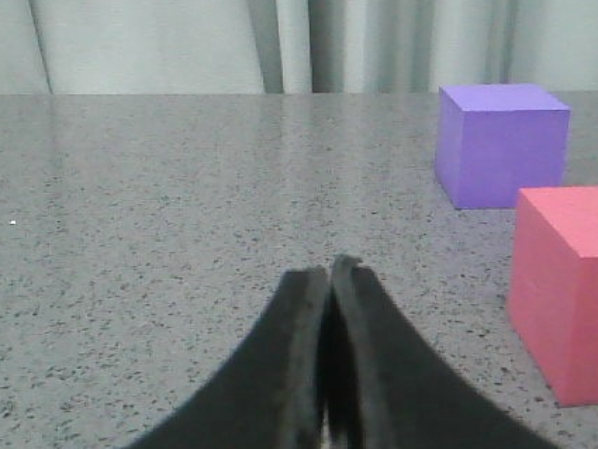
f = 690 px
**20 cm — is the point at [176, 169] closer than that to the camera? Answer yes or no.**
no

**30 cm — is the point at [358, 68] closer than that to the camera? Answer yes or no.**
no

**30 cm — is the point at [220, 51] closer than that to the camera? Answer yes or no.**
no

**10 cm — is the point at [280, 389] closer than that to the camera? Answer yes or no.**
yes

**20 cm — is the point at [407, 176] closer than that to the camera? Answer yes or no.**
no

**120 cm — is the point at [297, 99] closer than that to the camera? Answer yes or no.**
yes

